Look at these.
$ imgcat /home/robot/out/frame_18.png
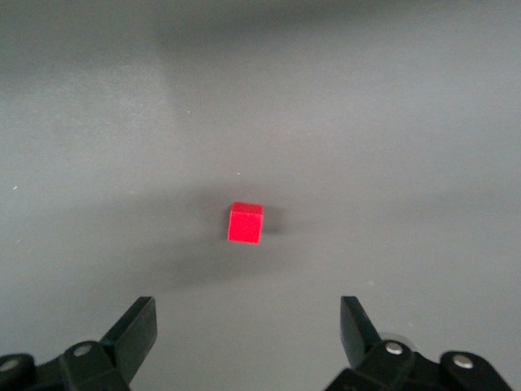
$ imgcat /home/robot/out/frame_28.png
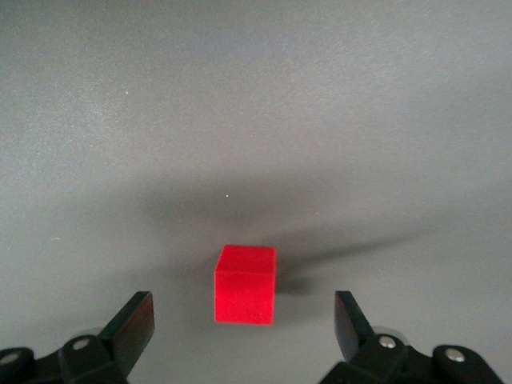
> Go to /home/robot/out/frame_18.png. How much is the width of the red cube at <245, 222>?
Roughly 3.6 cm
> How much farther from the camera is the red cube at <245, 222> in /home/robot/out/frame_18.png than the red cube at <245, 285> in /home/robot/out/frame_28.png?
16.9 cm
